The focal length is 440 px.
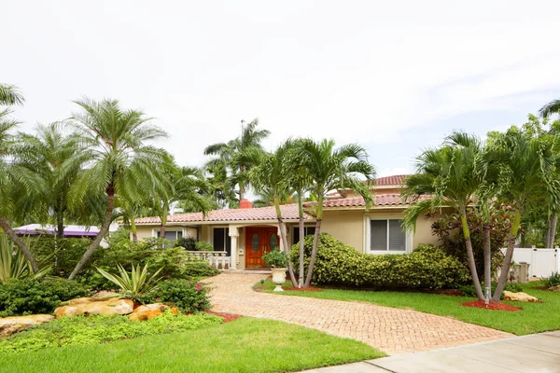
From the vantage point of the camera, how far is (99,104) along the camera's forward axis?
38.5 feet

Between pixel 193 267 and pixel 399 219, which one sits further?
pixel 399 219

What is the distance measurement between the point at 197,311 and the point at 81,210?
22.4 feet

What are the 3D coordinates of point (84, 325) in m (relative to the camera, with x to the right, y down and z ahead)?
(-3.72, 2.66, 8.41)

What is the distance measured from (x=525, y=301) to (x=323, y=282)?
6.64m

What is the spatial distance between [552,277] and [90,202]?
59.3 ft

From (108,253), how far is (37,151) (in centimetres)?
340

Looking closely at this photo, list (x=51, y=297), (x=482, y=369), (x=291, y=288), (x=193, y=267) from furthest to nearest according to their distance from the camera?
(x=291, y=288) > (x=193, y=267) > (x=51, y=297) > (x=482, y=369)

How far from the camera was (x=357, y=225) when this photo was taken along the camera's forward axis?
17688 millimetres

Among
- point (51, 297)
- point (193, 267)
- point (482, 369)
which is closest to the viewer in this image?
point (482, 369)

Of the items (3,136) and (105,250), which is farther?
(105,250)

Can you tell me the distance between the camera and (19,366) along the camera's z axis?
6102 mm

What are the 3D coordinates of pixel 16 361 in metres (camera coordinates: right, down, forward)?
(-3.78, 2.51, 6.34)

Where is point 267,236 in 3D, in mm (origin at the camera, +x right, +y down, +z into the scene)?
(-673, 2666, 23594)

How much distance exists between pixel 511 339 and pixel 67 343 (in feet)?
26.5

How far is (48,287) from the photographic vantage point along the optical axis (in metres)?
10.3

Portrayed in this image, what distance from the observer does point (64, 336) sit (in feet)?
25.7

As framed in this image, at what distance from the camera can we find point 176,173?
13805 millimetres

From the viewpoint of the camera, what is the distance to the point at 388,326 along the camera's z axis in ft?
30.8

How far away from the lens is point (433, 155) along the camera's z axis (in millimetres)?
12461

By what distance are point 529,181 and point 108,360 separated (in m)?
10.7

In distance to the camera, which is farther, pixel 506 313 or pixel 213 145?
pixel 213 145

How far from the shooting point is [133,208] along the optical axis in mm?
18969
